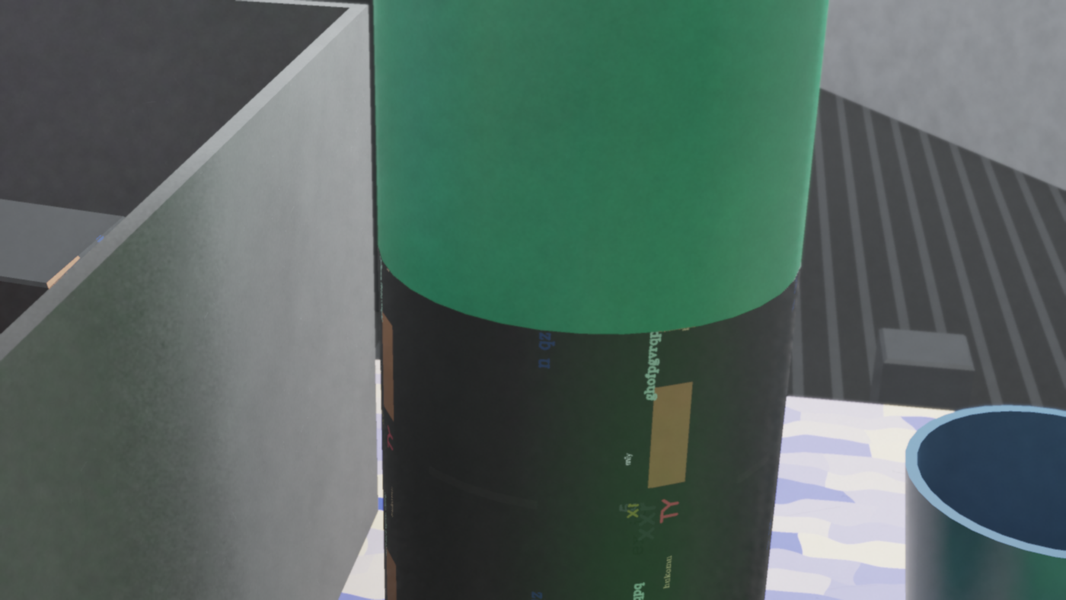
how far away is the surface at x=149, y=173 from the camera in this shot Looks like 46.5 cm.
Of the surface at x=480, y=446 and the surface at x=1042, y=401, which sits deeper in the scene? The surface at x=1042, y=401 is deeper.
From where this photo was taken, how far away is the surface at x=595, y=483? The depth is 29.5 cm.
